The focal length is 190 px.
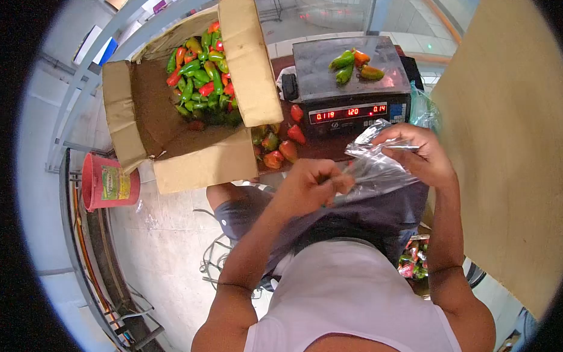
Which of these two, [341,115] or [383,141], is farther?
[341,115]

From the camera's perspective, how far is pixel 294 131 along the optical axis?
559 mm

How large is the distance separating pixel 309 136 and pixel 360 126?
0.160 meters

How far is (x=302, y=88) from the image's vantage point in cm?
48.0

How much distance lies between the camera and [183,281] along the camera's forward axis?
3.938 ft

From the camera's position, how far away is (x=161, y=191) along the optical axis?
1.411 feet

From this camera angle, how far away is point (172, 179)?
1.341 feet

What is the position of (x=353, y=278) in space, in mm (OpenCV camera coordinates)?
(115, 174, 260)

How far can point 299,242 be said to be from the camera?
18.55 inches

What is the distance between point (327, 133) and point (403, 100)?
271 millimetres

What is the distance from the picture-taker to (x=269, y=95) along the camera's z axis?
30.0 centimetres

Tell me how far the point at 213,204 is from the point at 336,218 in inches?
14.64

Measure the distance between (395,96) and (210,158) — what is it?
0.534m

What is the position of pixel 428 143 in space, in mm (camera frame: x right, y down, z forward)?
(193, -40, 185)

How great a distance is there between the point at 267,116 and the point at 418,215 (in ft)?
1.545

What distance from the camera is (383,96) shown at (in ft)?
1.459

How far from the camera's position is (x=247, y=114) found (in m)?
0.338

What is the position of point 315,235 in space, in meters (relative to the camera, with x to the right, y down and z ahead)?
(0.085, 0.155, 0.464)

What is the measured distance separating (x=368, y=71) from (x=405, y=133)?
0.324 metres
